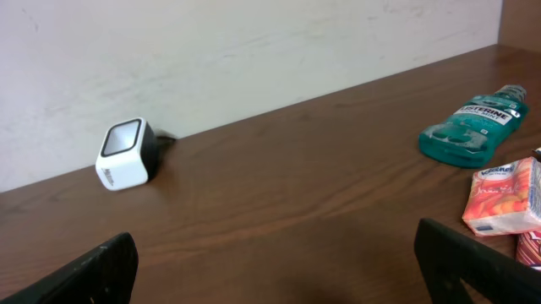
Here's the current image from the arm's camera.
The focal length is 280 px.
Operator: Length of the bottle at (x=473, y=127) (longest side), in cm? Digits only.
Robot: 14.0
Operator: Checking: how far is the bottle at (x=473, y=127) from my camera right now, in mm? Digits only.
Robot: 323
